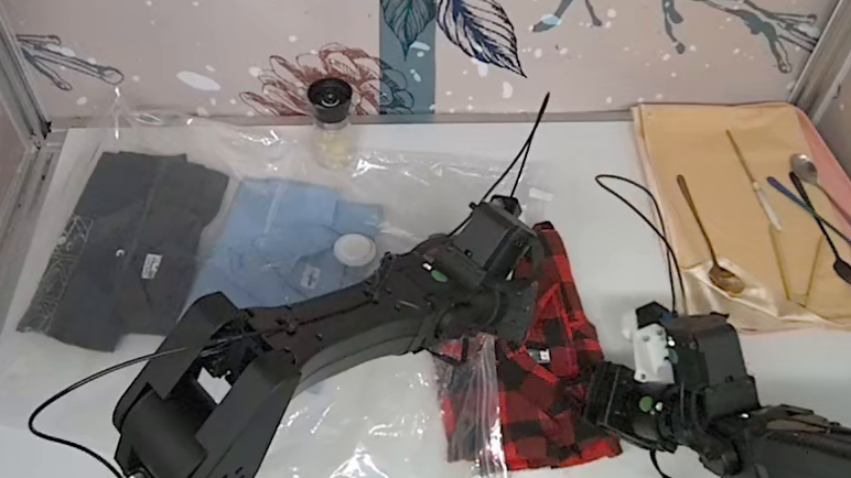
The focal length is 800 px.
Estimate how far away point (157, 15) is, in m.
1.168
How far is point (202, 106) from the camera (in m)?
1.262
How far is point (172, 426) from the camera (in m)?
0.536
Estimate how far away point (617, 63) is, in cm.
123.3
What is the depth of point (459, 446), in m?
0.876
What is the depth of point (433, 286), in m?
0.698
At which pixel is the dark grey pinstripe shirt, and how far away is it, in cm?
(125, 259), 103.2 cm
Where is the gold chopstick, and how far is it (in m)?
(766, 203), 1.123 m
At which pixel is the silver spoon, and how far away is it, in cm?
(804, 169), 115.4 cm
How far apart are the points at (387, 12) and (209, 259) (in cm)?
43.5
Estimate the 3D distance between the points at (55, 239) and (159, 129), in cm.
20.5
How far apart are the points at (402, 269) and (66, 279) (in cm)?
51.1
